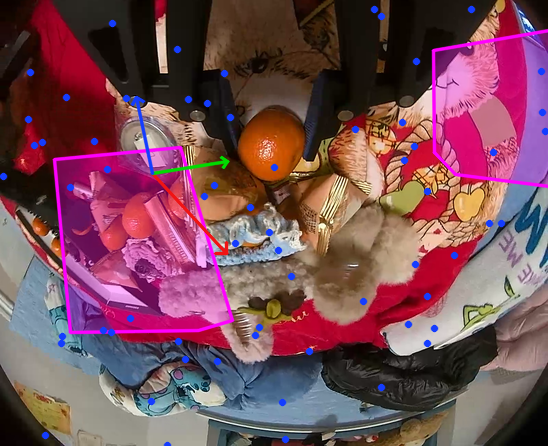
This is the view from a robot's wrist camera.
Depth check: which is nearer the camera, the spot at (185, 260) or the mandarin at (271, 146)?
mandarin at (271, 146)
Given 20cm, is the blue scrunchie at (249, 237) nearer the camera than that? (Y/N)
Y.
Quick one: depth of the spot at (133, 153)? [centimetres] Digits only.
13.5
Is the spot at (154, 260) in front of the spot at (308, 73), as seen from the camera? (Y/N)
N.
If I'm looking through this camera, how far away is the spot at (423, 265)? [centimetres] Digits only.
19.2
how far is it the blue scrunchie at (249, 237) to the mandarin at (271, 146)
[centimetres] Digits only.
4.4
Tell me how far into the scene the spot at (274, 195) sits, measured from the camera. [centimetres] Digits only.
13.6
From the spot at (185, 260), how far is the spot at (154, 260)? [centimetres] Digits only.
4.5
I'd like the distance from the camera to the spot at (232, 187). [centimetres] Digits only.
9.2
